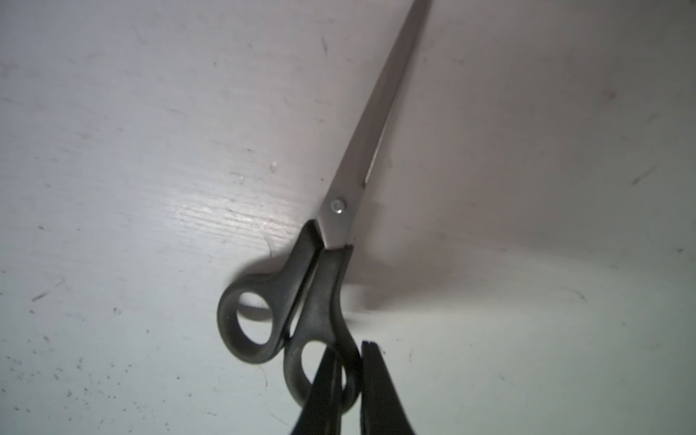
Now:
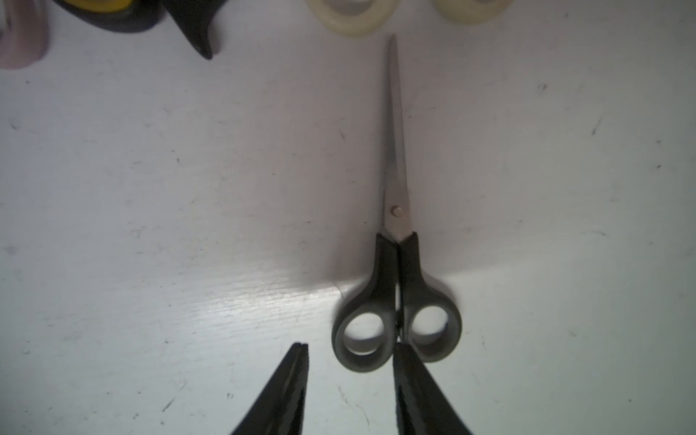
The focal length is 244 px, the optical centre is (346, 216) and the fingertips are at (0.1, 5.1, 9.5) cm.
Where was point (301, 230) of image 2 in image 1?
[238, 157]
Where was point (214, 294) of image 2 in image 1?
[110, 194]
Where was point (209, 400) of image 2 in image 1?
[91, 307]
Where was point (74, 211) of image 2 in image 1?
out of view
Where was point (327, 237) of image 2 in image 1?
[268, 180]
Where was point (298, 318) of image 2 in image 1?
[212, 259]
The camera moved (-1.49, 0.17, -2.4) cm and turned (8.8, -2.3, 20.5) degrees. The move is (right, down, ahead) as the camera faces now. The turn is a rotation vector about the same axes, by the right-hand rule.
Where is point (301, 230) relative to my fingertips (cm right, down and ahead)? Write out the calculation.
Same point in image 1: (238, 157)
Lens distortion: small
With the camera's turn undone = (238, 157) rotated by (-8.8, 2.3, -20.5) degrees = (244, 234)
Shift in x = 244 - 301 = -57 px
Pixels from centre = 244 - 346 = -102 px
Depth = (focal length * move right - pixels from centre * move ahead) / shift = (244 * (-1.49) - (-102) * (-2.4)) / (-57) = (-363.56 - 244.8) / (-57) = -608.36 / (-57) = 10.7 cm
Right of the camera = (x - centre x) * depth / focal length = (301 - 346) * 10.7 / 244 = -2.0 cm
Down from the camera = (y - centre y) * depth / focal length = (230 - 216) * 10.7 / 244 = 0.6 cm
From the fingertips = (right, down, depth) - fingertips = (-2.0, 0.6, 10.7) - (0.1, 5.1, 9.5) = (-2.1, -4.5, 1.2) cm
Between the fingers? no
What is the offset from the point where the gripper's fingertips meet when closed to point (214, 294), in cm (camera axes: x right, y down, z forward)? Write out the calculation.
Same point in image 1: (110, 194)
Lens distortion: small
With the camera's turn undone = (110, 194) rotated by (-8.8, 2.3, -20.5) degrees = (136, 312)
Shift in x = 136 - 214 = -78 px
Pixels from centre = 136 - 346 = -210 px
Depth = (focal length * move right - pixels from centre * move ahead) / shift = (244 * (-1.49) - (-210) * (-2.4)) / (-78) = (-363.56 - 504) / (-78) = -867.56 / (-78) = 11.1 cm
Right of the camera ~ -6.0 cm
Down from the camera ~ 3.3 cm
From the fingertips = (right, down, depth) - fingertips = (-6.0, 3.3, 11.1) - (0.1, 5.1, 9.5) = (-6.1, -1.8, 1.6) cm
Between the fingers? no
